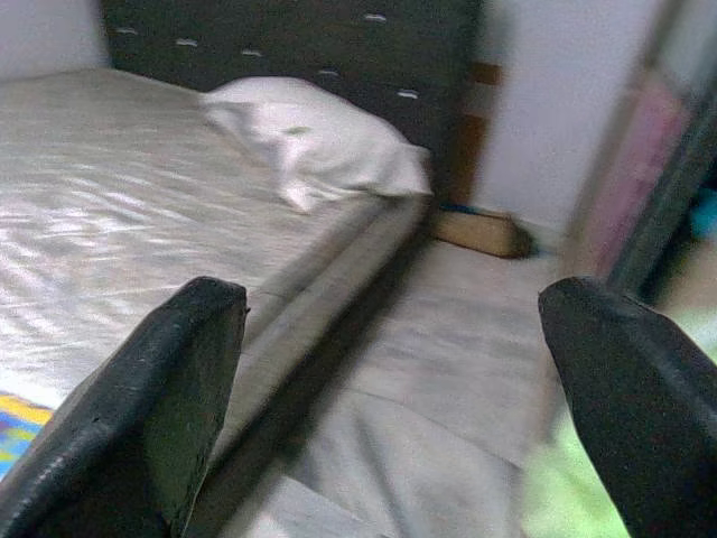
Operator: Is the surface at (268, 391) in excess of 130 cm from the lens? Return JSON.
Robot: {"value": false}
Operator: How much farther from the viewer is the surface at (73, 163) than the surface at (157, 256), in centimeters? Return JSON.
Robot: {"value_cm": 26.2}
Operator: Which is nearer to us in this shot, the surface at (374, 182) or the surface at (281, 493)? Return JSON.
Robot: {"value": "surface at (281, 493)"}
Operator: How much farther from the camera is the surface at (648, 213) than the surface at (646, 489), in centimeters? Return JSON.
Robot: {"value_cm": 81.2}
